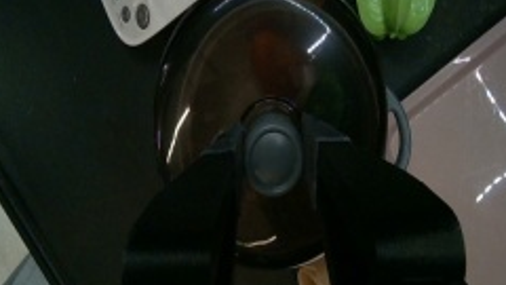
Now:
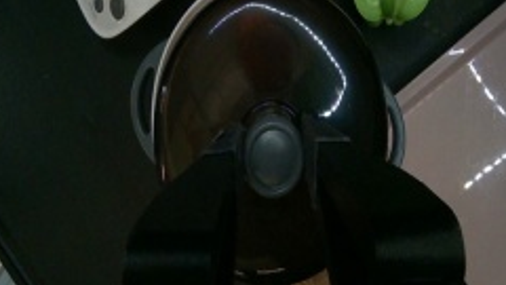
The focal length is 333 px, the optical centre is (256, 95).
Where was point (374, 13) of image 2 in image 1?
[378, 28]
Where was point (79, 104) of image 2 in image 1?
[104, 106]
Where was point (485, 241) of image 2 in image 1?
[484, 245]
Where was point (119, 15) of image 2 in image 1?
[143, 25]
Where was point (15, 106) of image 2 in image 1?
[46, 107]
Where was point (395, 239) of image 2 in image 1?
on the gripper
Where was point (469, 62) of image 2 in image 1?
[468, 75]
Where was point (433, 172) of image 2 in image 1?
[434, 177]
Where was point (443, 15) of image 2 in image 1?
[444, 31]
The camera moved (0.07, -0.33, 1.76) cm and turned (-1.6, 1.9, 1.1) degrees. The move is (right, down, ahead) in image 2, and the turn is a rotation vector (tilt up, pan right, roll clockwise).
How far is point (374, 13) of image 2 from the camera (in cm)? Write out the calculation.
Match in image 1: (378, 28)
Lens distortion: small, but non-square pixels can throw off triangulation
Depth by eye: about 19.2 cm
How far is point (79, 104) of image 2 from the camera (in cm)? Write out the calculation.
Match in image 1: (104, 106)
Lens distortion: small
Corrected for the turn = (104, 106) rotated by (1.6, -1.9, -1.1) degrees = (91, 100)
Shift in x = 91 - 79 = 12 px
Pixels from centre = 91 - 256 = -165 px
Depth = (focal length * move right - pixels from centre * move ahead) / shift = (333 * 0.07 - (-165) * 1.76) / 12 = (23.31 - (-290.4)) / 12 = 313.71 / 12 = 26.1 cm
